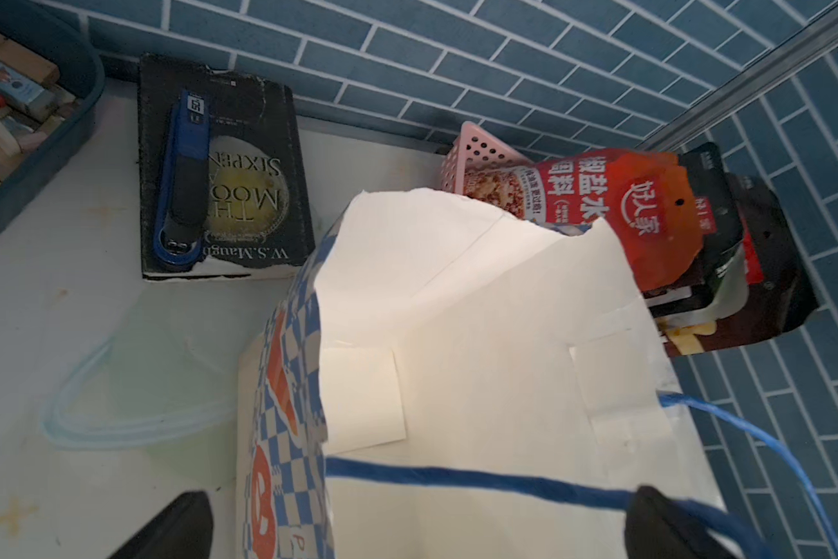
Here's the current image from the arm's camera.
(1) If a vertical line is drawn on the image halfway between the black book and the red-and-brown packet at x=625, y=186, is the black book to its right or left?
Solution: Left
(2) If the red-and-brown packet at x=625, y=186 were nudged toward the picture's centre line, which way would it travel, right or left?
Solution: Left
